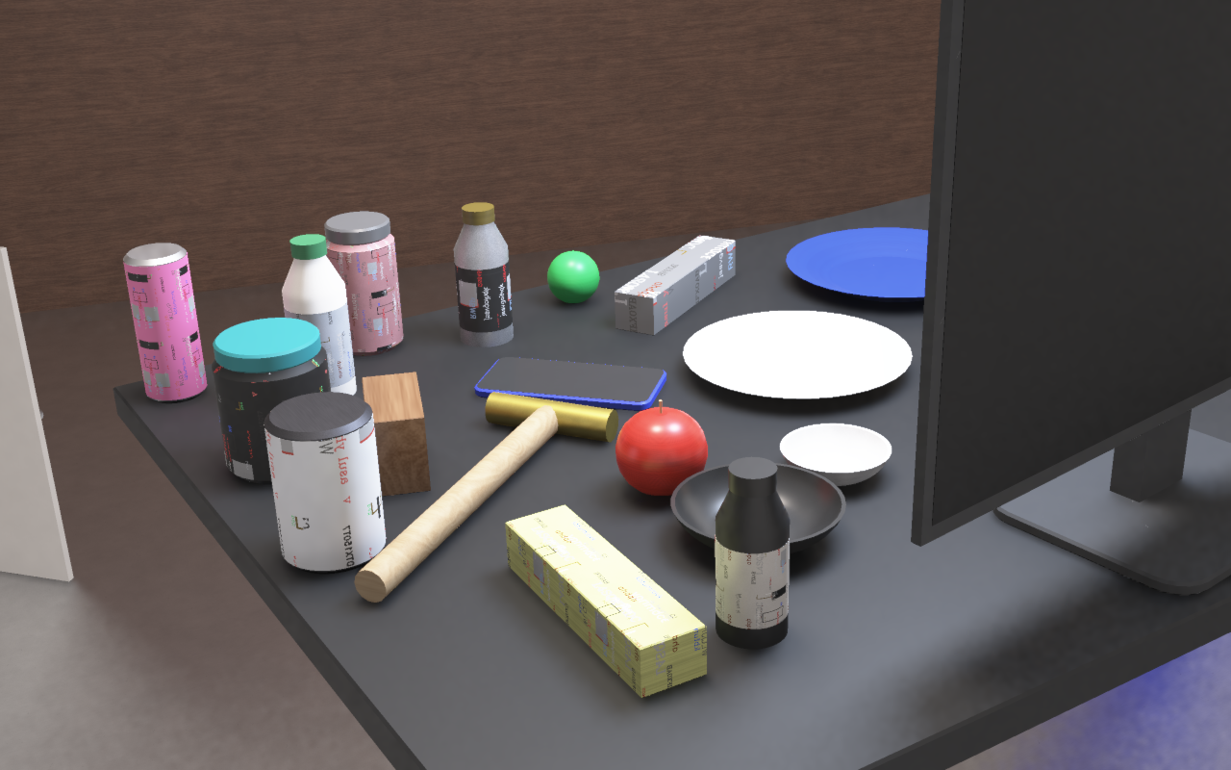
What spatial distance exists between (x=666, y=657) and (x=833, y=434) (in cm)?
34.4

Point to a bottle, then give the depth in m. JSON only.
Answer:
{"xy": [321, 306], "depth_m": 1.281}

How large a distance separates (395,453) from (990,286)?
0.482m

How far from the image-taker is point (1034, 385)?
93.7 cm

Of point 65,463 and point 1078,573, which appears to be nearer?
point 1078,573

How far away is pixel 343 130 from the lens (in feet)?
13.943

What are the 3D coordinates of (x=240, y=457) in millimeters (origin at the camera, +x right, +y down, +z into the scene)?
(-292, 57, 1171)

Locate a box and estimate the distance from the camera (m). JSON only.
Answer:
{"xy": [607, 601], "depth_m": 0.942}

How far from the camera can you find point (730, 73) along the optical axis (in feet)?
14.761

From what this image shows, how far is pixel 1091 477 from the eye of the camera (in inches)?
44.35

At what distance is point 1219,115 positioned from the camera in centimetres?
98.0

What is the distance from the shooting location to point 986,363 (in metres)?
0.897

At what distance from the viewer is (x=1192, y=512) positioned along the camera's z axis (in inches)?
42.28

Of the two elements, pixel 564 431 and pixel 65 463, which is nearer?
pixel 564 431

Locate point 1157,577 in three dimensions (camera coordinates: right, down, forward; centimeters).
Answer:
(35.9, 12.8, 99.6)

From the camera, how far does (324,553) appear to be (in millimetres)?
1041

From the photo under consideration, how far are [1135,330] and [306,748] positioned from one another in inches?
67.55

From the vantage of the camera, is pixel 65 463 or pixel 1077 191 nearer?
pixel 1077 191

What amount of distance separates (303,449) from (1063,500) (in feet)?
1.785
